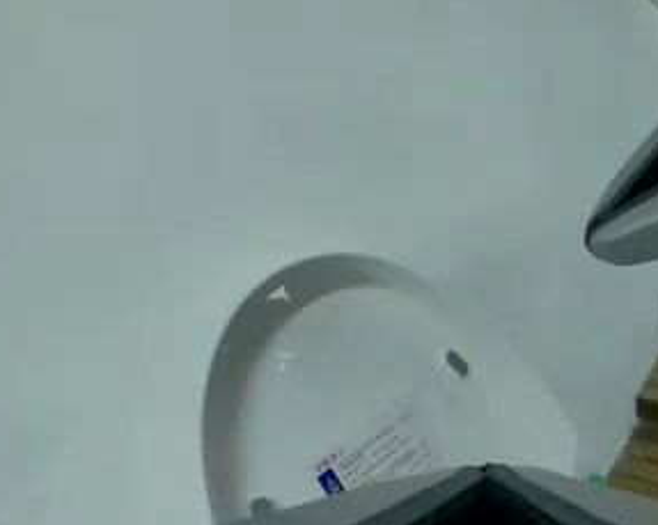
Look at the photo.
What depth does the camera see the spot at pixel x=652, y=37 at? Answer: 944mm or so.
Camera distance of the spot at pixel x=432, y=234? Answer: I'd estimate 498mm.
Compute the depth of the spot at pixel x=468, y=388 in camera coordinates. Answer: 395mm or so.
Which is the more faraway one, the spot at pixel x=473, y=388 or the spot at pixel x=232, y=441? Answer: The spot at pixel x=473, y=388 lies farther out.
